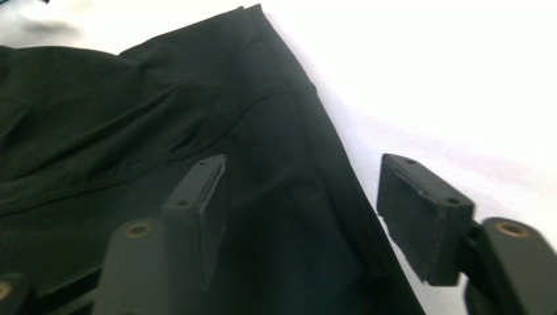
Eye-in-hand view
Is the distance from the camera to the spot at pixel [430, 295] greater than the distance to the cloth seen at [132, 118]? no
